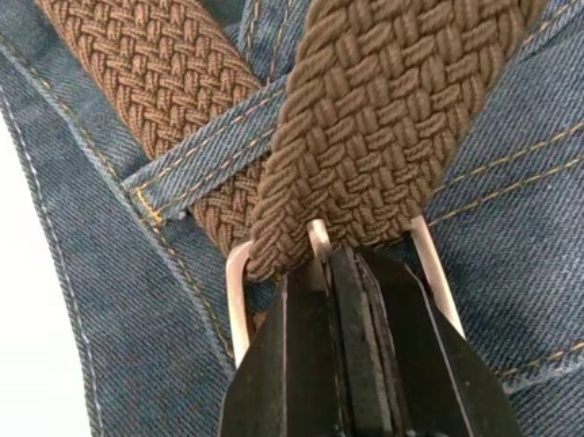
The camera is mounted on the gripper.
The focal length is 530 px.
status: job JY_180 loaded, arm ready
Which has the larger depth value, pixel column 137, row 176 or pixel column 412, row 305? Reply in plain English.
Of pixel column 137, row 176 and pixel column 412, row 305, the more distant from the viewpoint is pixel column 137, row 176.
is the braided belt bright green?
no, it's brown
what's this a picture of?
it's a close-up of dark gripper fingers at the metal buckle of a woven belt on some denim jeans.
Give me the range from the camera to pixel column 511, row 252. [mm] Reply in plain English.
Relative to the camera, pixel column 511, row 252 sits at a depth of 96 millimetres.
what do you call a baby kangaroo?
a joey
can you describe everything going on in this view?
a brown braided belt runs through a loop on a pair of blue jeans, with a metal buckle near the middle. dark gripper fingers reach in from the bottom, right by the buckle. the area on the left edge is plain white.
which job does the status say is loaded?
JY_180
How much distance separates the camera from the buckle at column 329, row 255 (mm)? Reply in plain English.
As far as I can tell, the buckle at column 329, row 255 is 80 millimetres from the camera.
Please report the distance between the lens and pixel column 207, row 225. [mm] Reply in plain English.
The range from the camera to pixel column 207, row 225 is 104 millimetres.
